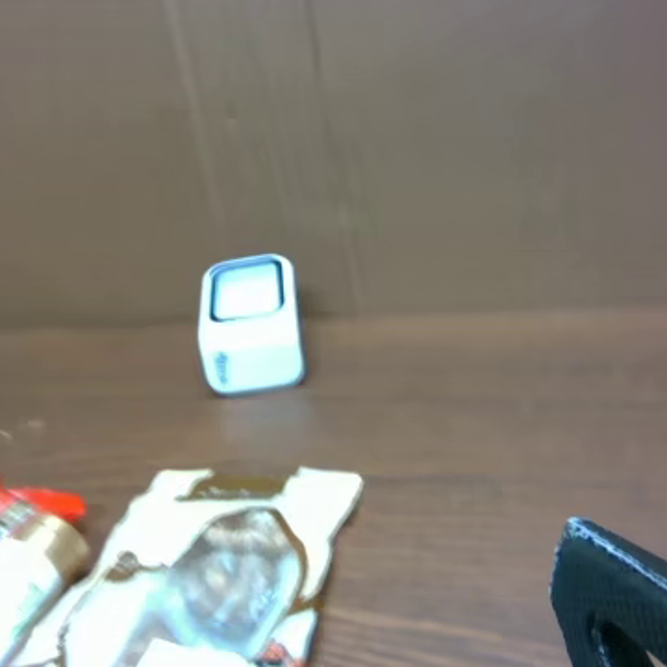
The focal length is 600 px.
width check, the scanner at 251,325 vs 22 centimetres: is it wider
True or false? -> False
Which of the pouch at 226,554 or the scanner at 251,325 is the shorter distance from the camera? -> The pouch is closer.
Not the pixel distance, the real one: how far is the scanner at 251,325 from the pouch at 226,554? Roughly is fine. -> Approximately 0.24 metres.
